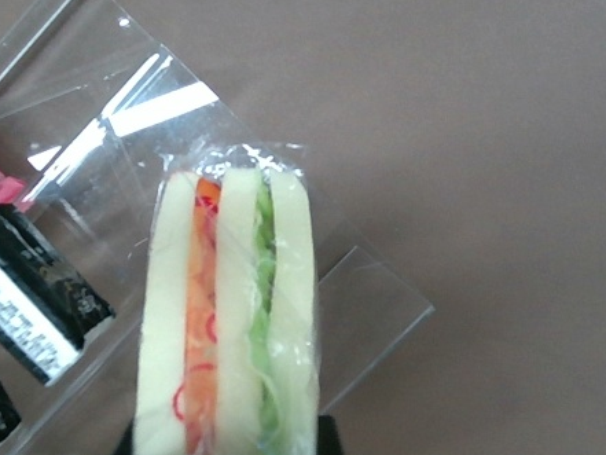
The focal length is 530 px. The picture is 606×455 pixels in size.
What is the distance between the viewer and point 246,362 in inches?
5.02

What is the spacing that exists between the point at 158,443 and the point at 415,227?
0.854 ft

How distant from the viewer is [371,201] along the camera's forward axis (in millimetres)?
347

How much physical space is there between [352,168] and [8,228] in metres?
0.21

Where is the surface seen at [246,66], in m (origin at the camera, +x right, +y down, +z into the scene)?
(-0.035, -0.100, 0.333)

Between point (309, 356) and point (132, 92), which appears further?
point (132, 92)

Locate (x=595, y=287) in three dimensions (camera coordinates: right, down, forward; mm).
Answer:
(195, 41, 363)

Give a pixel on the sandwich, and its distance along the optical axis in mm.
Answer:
(226,380), 125 mm

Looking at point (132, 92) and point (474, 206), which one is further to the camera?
point (474, 206)

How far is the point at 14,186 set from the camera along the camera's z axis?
275mm

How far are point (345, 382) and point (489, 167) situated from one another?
17.0cm

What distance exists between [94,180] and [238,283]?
0.23 m

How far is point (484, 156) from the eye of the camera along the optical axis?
0.35 m

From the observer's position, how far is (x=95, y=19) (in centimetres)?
32.4

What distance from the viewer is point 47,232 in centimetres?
33.1

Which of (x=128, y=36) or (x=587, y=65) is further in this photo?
(x=587, y=65)

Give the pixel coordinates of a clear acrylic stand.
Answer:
[121,91]

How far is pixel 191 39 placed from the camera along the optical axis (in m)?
0.33

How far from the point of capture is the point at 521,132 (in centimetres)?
35.0
